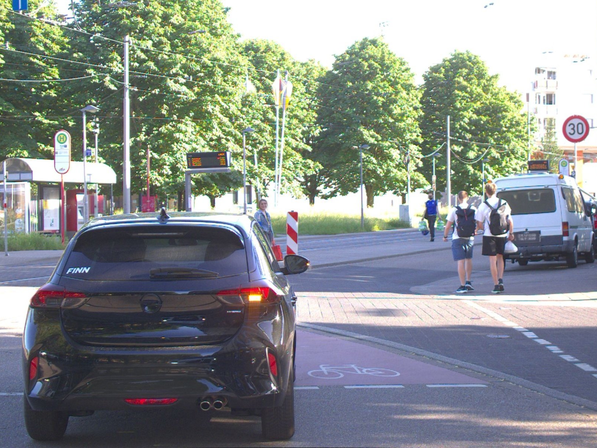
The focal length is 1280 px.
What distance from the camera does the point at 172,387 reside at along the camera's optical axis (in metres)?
7.28

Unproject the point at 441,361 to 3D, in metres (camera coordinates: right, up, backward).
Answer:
(1.37, -1.31, -12.25)

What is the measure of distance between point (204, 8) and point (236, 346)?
5397 cm

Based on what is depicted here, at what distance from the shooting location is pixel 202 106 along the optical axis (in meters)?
60.8

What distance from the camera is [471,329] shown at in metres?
15.2

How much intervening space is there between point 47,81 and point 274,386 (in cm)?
5366

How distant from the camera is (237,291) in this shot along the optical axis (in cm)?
744

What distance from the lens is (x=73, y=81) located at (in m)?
59.4

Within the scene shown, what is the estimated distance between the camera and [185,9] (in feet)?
192

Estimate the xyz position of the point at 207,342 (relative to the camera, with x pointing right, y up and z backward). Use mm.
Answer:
(-523, -679, -7361)

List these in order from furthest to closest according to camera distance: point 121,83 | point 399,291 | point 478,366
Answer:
point 121,83, point 399,291, point 478,366

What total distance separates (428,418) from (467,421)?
0.90 feet

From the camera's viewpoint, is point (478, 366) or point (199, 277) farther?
point (478, 366)

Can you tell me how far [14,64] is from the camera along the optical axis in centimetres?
5961

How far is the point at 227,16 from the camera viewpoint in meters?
60.4

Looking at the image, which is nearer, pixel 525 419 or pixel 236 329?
pixel 236 329

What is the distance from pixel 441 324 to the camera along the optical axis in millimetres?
15876

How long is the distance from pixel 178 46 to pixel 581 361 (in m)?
47.0

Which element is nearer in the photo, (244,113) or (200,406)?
(200,406)

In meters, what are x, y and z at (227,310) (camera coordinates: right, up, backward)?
(-0.41, -0.50, -7.40)

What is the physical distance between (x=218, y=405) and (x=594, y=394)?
13.5 ft

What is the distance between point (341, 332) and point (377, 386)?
435cm

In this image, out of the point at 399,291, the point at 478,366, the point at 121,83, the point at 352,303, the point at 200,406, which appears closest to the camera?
the point at 200,406
